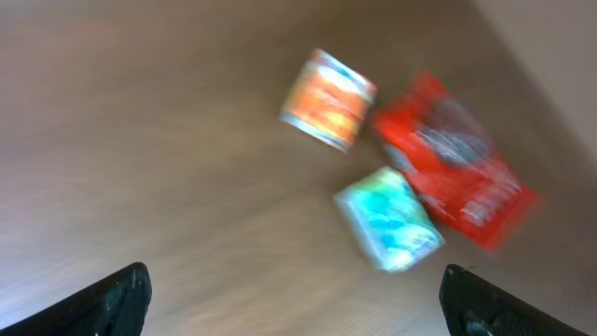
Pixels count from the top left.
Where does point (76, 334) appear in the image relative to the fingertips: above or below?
below

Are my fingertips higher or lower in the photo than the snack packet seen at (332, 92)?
lower

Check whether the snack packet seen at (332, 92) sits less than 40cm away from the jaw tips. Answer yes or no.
yes

